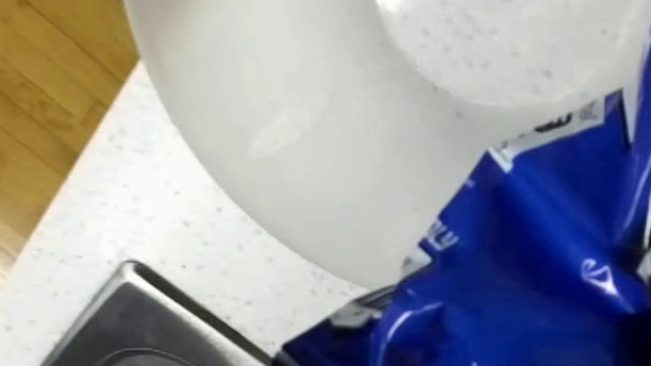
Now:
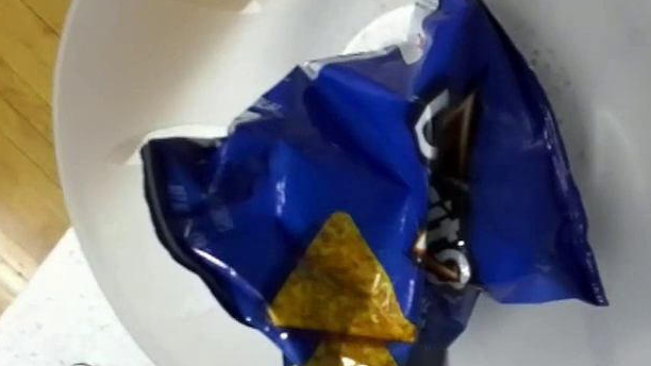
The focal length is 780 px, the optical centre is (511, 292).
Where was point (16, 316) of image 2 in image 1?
[58, 217]
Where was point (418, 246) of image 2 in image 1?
moved
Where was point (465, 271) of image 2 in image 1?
moved
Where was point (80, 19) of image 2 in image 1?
out of view
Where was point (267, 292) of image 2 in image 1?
moved
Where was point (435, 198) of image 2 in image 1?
moved
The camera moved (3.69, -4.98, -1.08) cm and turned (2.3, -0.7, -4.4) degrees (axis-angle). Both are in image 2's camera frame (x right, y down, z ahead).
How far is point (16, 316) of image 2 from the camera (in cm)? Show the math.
Same point in image 1: (58, 217)
Lens distortion: small
Without the rotation = (58, 217) rotated by (-2.3, 0.7, 4.4) degrees = (78, 215)
Shift in y = 215 - 316 = -101 px
Pixels from centre = 215 - 292 = -77 px
Depth = (focal length × move down - pixels from centre × move ahead) / shift = (780 × (-4.98) - (-77) × (-1.08)) / (-101) = (-3884.4 - 83.16) / (-101) = -3967.56 / (-101) = 39.3 cm
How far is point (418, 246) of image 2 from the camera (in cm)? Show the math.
Same point in image 1: it moved, so can't triangulate
Depth ≈ 20.6 cm
